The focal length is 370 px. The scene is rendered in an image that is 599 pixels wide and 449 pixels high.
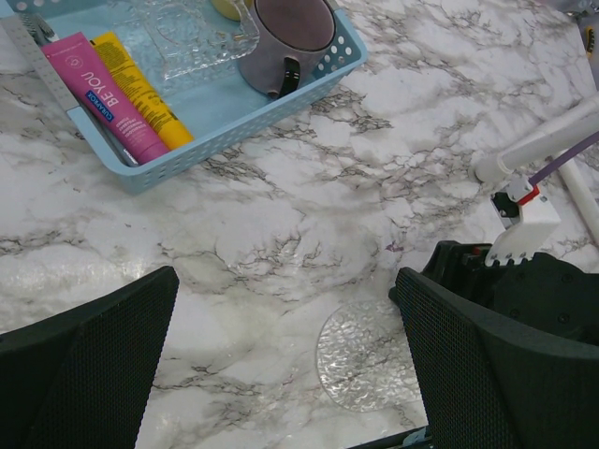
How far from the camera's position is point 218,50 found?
34.0 cm

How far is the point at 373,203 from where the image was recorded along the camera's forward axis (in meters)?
0.460

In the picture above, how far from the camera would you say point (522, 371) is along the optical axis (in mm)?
65

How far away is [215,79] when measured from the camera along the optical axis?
1.348ft

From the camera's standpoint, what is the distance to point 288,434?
357mm

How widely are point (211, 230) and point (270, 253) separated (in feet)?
0.216

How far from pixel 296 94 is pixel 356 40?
11.2cm

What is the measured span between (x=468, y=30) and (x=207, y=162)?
53.1 cm

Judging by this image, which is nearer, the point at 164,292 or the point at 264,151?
the point at 164,292

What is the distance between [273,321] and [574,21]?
91.9 cm

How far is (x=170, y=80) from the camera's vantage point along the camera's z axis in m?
0.388

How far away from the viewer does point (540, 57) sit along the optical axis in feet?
2.298

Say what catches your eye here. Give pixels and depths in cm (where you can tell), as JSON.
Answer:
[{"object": "toothbrush", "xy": [38, 31]}, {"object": "pink tube", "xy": [94, 94], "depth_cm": 32.1}, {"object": "yellow tube", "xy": [141, 89], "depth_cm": 34.9}, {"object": "purple mug", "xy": [291, 38], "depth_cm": 35.4}]

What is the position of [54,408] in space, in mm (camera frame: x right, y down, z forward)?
(-53, 39, 78)

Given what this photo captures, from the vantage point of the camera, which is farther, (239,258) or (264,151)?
(264,151)

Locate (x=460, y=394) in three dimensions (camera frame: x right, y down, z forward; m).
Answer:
(0.040, 0.042, 0.091)

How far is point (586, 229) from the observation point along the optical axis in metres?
0.628

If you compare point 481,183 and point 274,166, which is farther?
point 481,183
